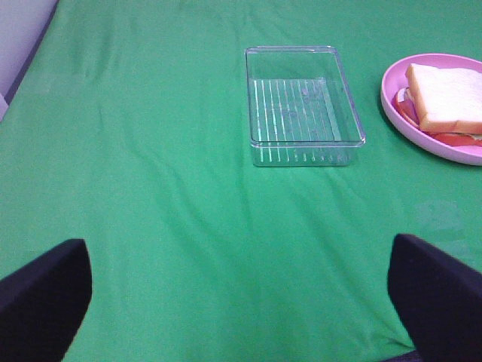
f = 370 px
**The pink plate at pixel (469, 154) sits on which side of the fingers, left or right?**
right

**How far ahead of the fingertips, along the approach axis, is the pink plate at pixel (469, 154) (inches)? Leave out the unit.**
12.4

